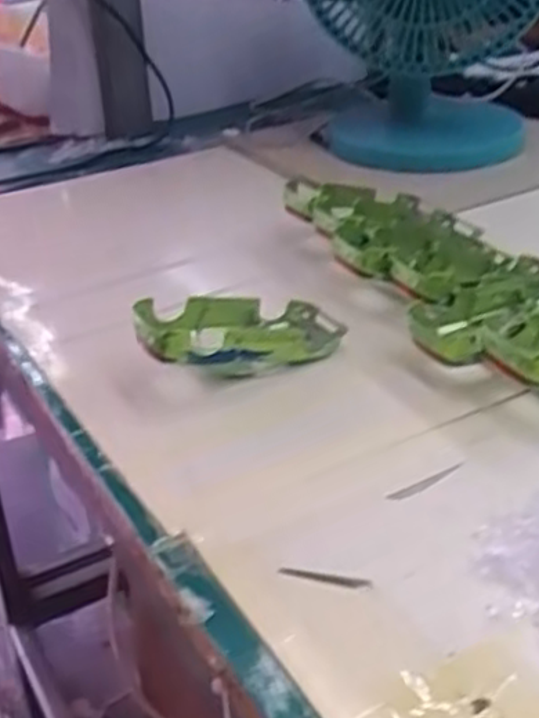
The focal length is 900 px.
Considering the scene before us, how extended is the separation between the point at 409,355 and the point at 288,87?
1.915 ft

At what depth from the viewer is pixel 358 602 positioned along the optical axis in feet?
1.257

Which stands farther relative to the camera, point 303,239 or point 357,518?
point 303,239

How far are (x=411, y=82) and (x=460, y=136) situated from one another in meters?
0.121

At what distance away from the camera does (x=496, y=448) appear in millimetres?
469

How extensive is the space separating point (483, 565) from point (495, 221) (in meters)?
0.373

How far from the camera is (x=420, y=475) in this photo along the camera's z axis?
0.455 meters

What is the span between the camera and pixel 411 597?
0.385m

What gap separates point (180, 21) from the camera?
0.940 m

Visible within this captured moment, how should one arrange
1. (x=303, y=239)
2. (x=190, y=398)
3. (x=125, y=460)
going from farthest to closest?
(x=303, y=239), (x=190, y=398), (x=125, y=460)

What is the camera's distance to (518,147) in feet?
2.717

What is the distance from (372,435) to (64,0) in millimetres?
615

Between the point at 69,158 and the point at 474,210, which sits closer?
the point at 474,210

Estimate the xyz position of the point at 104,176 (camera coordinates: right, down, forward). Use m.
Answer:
(-0.162, -0.180, 0.873)

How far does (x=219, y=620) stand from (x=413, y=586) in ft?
0.277

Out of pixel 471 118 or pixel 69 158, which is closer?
pixel 471 118

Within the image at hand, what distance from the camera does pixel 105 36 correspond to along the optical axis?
898 mm

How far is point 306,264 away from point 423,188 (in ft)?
0.517

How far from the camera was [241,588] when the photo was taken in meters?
0.393

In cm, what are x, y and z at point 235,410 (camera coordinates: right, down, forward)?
(-1.9, 2.9, 51.4)

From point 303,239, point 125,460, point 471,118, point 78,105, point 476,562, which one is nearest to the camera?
point 476,562

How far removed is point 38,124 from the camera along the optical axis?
1.012 m

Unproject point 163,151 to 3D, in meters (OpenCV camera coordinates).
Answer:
(-0.110, -0.216, 0.927)
